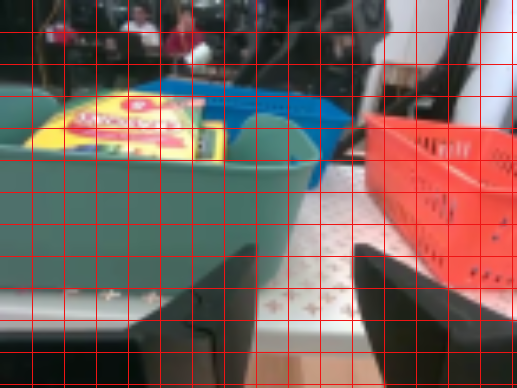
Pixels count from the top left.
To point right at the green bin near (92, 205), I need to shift 8 cm to the left and 1 cm up.
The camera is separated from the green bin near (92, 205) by 13 cm.
